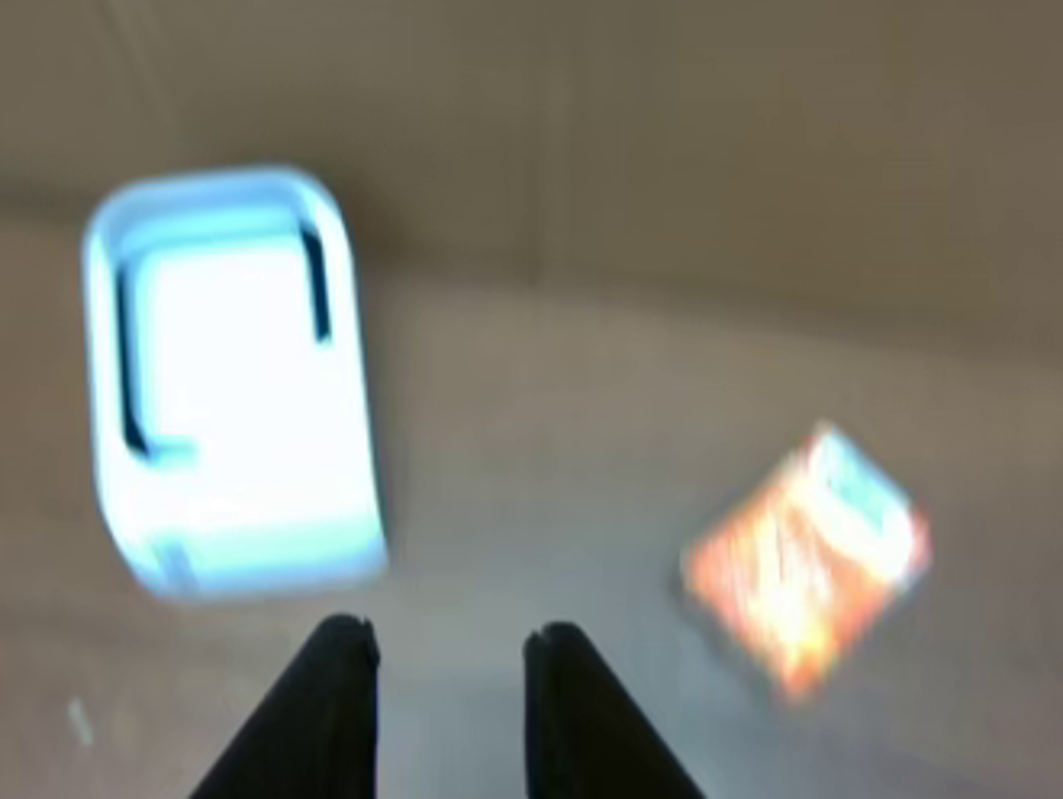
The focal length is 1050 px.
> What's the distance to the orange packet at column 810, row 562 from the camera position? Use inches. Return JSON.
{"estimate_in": 14.7}
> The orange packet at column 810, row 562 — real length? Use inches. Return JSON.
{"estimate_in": 3.2}
